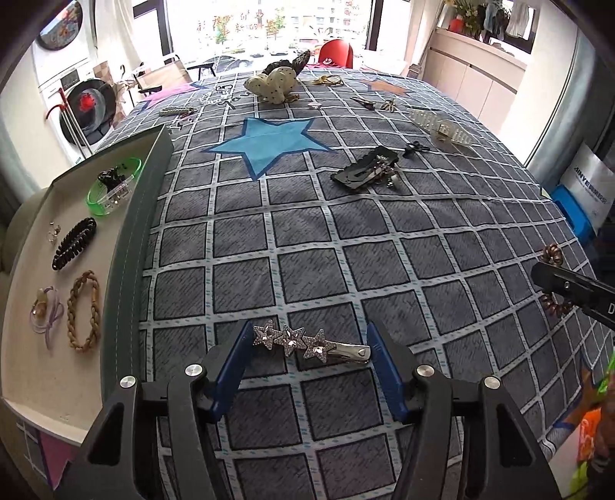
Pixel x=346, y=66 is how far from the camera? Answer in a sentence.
The estimated depth of pixel x=346, y=66 from the camera is 49.3 inches.
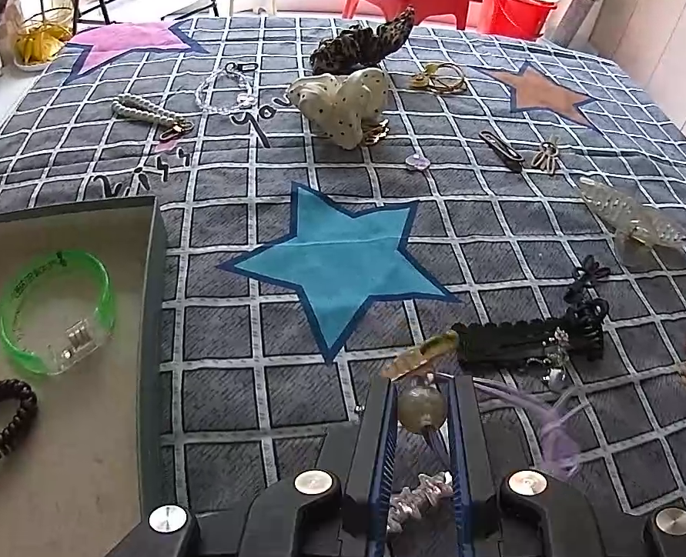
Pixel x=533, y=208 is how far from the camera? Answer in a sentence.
The estimated depth of pixel x=533, y=208 from the camera is 12.9 inches.
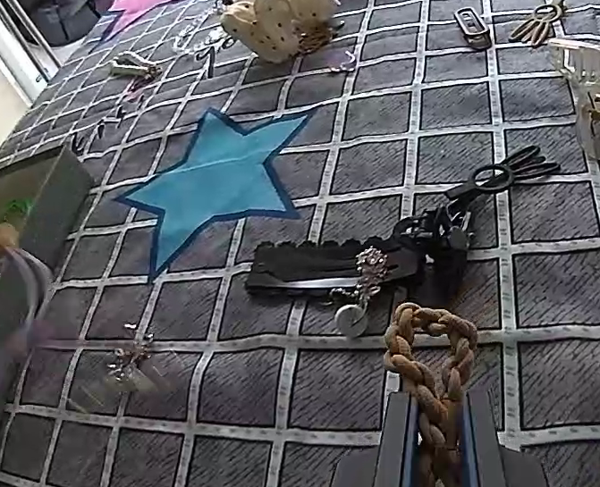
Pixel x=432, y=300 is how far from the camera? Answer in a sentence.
The estimated depth of pixel x=432, y=300 from the camera is 8.2 inches.
